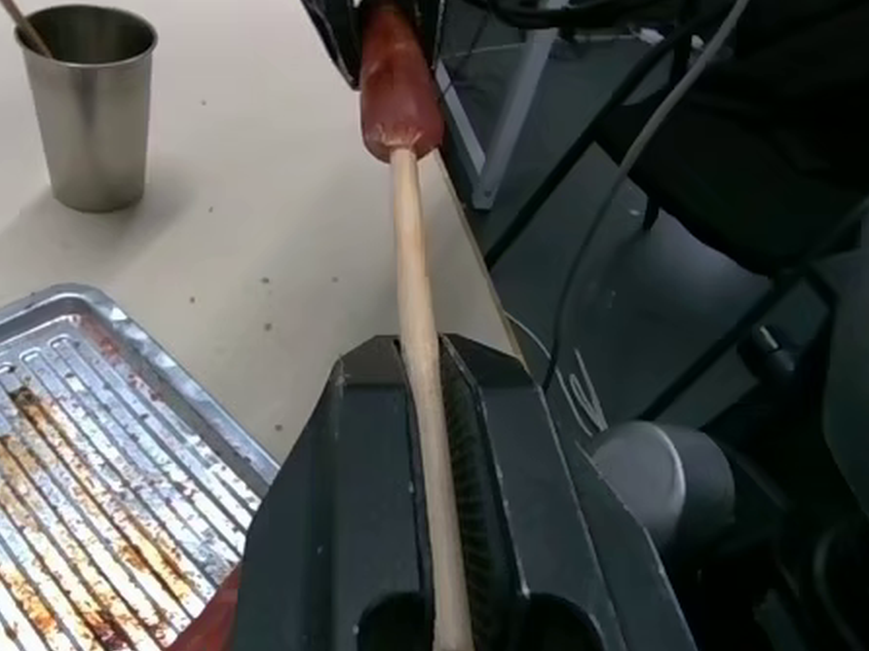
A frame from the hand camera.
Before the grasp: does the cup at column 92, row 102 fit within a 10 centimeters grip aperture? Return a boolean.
true
